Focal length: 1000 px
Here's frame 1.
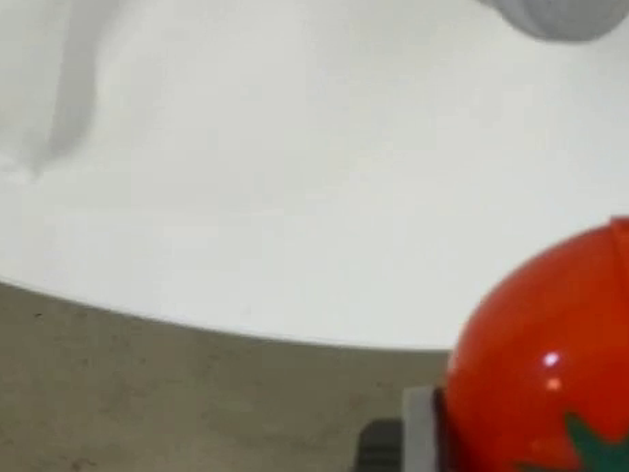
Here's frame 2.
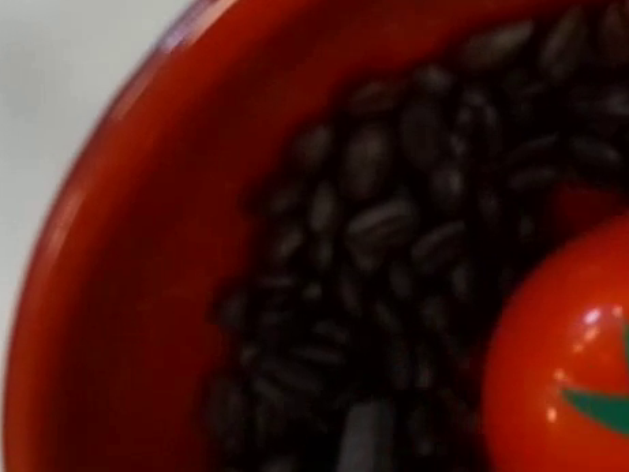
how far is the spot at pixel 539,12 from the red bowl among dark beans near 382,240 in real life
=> 4.0 centimeters.
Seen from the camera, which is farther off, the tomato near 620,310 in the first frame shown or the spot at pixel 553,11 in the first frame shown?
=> The spot at pixel 553,11 in the first frame shown.
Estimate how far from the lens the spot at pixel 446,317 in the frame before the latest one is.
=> 35.1 centimeters.
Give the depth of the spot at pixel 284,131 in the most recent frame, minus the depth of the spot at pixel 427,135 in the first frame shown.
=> -17.7 centimeters.
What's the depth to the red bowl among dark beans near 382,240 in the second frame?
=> 15.3 centimeters.
